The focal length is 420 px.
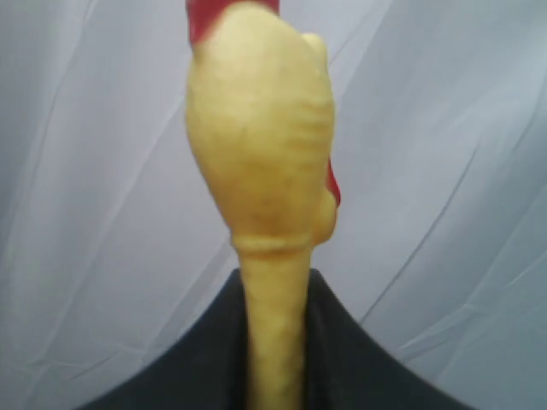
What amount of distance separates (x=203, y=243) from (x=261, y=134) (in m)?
0.376

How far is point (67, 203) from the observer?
1.401 ft

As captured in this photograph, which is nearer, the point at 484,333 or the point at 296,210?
the point at 296,210

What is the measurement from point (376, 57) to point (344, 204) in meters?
0.150

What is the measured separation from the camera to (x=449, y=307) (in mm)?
481

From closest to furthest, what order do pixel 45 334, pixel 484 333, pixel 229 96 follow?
pixel 229 96
pixel 45 334
pixel 484 333

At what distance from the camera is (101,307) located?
1.487ft

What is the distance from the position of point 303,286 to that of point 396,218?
1.224 feet

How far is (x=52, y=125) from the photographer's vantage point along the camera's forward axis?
0.410 m

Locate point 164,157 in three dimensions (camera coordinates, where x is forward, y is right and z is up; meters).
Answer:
(0.420, -0.108, 0.028)

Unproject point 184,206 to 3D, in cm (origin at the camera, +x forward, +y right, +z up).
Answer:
(43.2, -9.1, -2.1)

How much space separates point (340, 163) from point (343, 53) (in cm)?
10.8

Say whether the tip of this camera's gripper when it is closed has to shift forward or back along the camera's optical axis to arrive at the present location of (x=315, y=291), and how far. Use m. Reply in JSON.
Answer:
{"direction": "back", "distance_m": 0.020}

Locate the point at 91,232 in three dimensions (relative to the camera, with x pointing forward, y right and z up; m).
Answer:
(0.435, -0.185, -0.048)

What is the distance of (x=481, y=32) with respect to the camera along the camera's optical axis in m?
0.418

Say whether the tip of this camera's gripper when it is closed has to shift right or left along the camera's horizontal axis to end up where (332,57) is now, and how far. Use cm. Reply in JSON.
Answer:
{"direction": "right", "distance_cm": 5.6}

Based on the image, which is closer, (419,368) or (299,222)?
(299,222)

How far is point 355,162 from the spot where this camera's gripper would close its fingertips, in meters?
0.330

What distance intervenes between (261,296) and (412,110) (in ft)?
1.239

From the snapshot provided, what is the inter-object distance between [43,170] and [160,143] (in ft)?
0.390

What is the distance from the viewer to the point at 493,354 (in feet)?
1.647

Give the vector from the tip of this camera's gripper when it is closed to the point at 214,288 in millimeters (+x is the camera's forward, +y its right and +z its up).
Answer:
(334, -64, -79)

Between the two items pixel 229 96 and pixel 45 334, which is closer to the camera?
pixel 229 96

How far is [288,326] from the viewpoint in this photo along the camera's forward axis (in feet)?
0.310

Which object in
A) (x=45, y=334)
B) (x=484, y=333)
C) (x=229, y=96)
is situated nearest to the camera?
(x=229, y=96)

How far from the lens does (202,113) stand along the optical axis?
8.2 cm

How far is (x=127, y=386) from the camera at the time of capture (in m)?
0.064
